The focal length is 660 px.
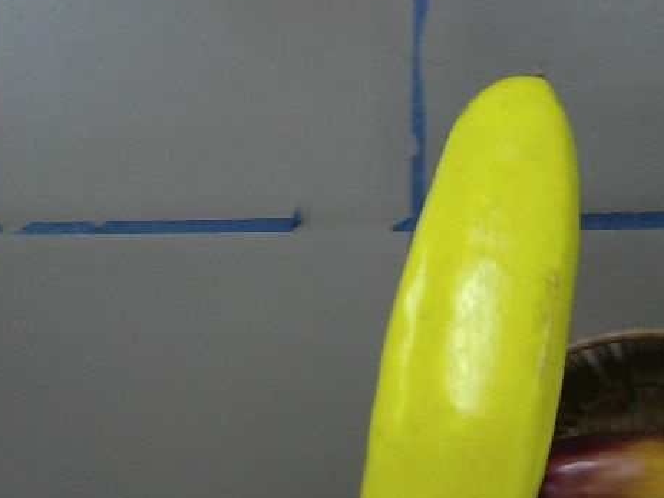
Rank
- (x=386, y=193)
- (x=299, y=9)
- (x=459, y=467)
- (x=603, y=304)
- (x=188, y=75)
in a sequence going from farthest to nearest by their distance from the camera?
(x=188, y=75) > (x=299, y=9) > (x=386, y=193) > (x=603, y=304) > (x=459, y=467)

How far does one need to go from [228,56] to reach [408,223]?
19.3 centimetres

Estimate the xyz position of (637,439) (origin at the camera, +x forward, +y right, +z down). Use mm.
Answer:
(332, 157, 98)

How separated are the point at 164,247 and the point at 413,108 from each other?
0.218 m

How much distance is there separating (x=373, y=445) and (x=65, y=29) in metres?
0.543

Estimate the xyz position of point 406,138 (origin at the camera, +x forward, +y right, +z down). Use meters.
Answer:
(0.445, 0.050, -0.075)

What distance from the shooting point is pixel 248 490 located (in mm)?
471

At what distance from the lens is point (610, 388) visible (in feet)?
1.210

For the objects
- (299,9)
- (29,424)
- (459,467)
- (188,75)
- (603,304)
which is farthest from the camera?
(29,424)

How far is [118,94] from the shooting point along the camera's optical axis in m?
0.546

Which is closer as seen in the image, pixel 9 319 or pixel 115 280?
pixel 115 280

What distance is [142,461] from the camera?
1.669ft

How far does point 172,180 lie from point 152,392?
0.532ft

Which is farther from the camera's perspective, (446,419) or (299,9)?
(299,9)

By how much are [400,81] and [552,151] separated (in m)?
0.313

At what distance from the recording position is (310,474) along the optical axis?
45.4cm

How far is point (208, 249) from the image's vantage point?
19.70 inches

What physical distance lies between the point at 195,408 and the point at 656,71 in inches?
15.14

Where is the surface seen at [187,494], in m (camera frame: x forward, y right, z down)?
(0.491, -0.105, 0.179)

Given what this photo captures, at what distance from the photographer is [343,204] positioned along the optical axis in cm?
46.0

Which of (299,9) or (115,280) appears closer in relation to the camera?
(299,9)

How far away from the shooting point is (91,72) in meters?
0.560

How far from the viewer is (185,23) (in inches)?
20.70
